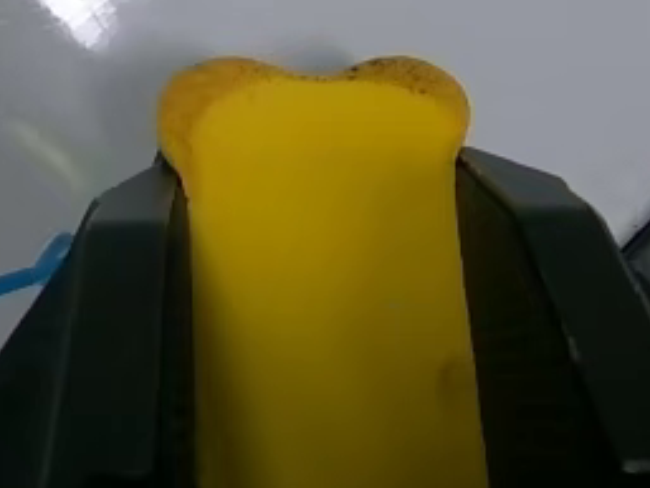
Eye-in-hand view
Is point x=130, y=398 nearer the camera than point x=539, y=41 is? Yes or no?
Yes
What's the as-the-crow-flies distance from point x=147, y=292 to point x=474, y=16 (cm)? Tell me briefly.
Straight-line distance, point x=147, y=292 to point x=474, y=16: 5.9 centimeters.
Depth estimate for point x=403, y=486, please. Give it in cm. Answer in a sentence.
Point x=403, y=486 appears at a camera distance of 8.8 centimeters.
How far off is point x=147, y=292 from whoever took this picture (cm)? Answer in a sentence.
Along the camera's viewing axis, point x=147, y=292 is 7.6 centimeters out.
